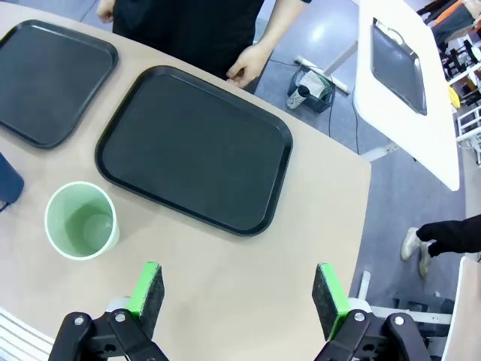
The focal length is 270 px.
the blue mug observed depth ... 31.8 cm
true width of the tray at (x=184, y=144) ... 34.6 cm
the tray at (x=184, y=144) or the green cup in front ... the green cup
